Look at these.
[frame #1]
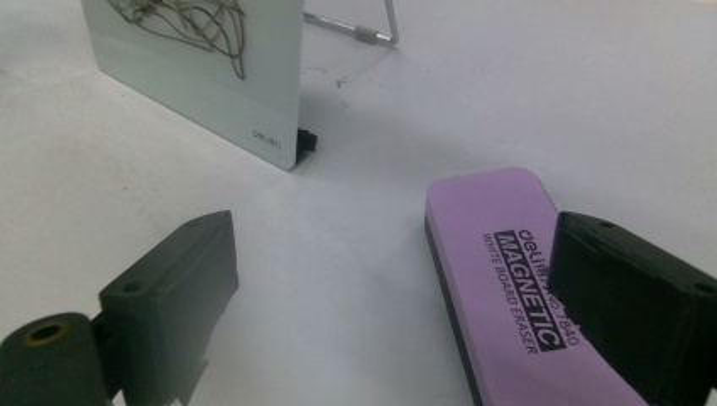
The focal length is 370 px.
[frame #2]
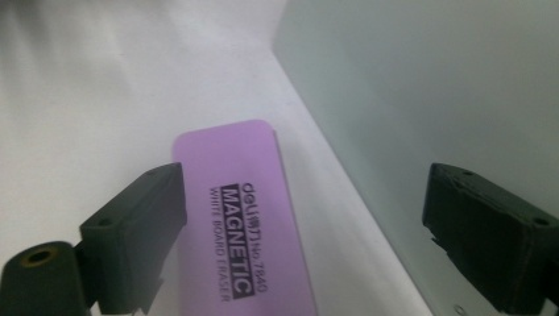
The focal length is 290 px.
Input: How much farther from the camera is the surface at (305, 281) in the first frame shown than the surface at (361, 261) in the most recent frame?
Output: 3.4 centimeters.
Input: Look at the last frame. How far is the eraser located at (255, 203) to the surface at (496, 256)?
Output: Around 8.3 centimeters.
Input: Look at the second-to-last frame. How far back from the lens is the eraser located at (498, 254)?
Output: Around 14.1 centimeters.
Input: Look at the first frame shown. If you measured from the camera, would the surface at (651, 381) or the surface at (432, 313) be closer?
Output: The surface at (651, 381).
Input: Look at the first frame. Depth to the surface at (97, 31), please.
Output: Around 27.1 centimeters.
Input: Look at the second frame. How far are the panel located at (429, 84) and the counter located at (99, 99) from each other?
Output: Around 19.3 centimeters.
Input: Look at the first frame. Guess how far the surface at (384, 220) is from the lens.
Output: Around 18.7 centimeters.
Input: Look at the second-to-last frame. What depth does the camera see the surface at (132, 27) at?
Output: Around 24.3 centimeters.
